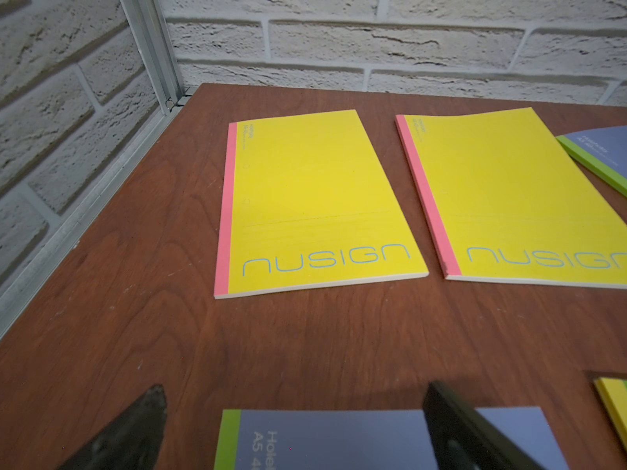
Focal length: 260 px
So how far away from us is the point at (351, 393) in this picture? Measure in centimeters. around 14 centimeters
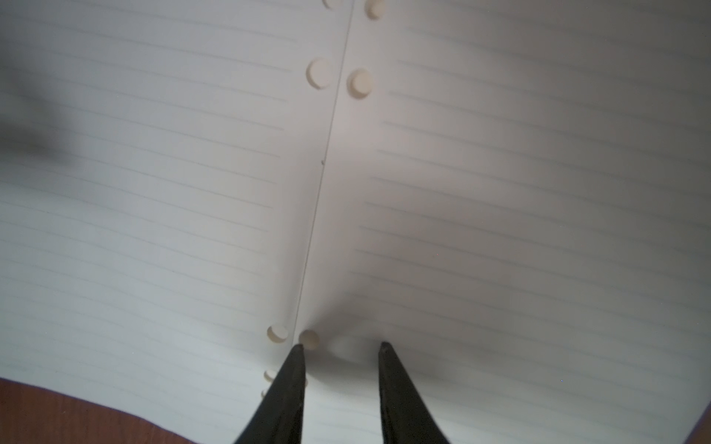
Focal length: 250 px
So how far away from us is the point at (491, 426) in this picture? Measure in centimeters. around 10 centimeters
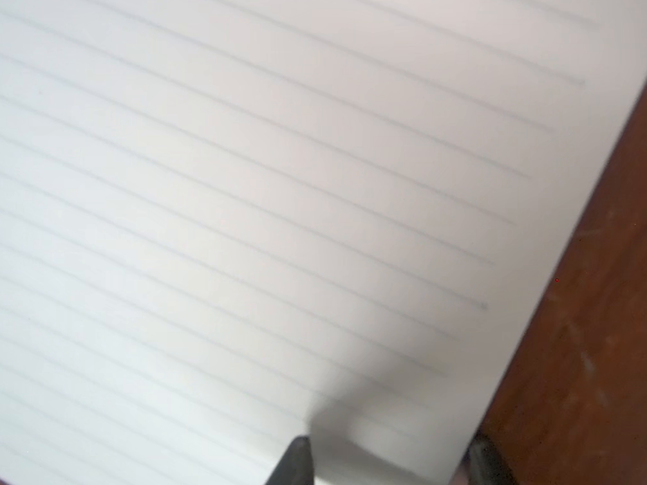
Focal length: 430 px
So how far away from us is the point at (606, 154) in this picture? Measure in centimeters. around 7 centimeters
